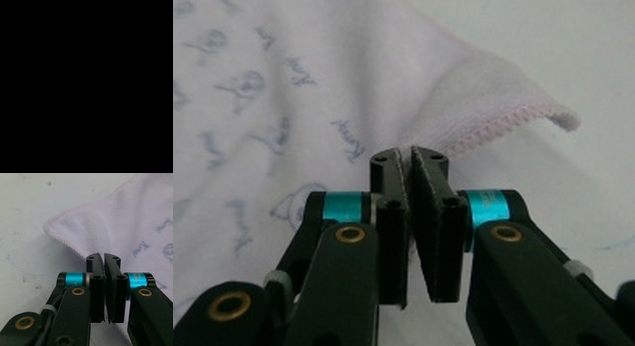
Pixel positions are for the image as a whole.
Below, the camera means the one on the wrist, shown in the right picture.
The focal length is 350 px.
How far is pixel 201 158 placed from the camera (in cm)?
16.3

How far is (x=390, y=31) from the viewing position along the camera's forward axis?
0.186 meters

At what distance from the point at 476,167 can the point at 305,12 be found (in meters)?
0.145

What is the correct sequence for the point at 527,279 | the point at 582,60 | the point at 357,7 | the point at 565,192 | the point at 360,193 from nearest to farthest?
the point at 527,279 < the point at 360,193 < the point at 565,192 < the point at 582,60 < the point at 357,7

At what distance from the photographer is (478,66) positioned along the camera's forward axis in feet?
0.552

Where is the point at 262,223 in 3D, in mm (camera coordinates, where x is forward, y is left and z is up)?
(145, 61, -21)

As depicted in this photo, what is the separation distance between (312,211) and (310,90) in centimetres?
11.0

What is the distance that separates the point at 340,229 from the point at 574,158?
4.67 inches

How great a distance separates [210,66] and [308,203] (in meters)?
0.158

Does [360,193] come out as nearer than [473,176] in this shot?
Yes

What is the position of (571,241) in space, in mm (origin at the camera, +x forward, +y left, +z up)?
(137, -62, -26)

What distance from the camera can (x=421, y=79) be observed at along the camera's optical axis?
0.173 metres

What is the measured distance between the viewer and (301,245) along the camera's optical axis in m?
0.076

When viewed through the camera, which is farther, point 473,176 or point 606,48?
point 606,48

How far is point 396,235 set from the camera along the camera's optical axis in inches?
3.21

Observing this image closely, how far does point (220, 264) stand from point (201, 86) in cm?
10.9

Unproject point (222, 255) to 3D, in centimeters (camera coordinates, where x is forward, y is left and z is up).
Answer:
(13.9, 7.6, -3.4)

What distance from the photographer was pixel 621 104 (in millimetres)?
166

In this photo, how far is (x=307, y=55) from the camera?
19.0 centimetres

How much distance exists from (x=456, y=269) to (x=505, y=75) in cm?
10.5

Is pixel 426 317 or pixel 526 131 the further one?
pixel 526 131

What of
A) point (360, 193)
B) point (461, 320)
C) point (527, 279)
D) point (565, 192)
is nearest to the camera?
point (527, 279)

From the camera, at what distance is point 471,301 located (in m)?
0.077
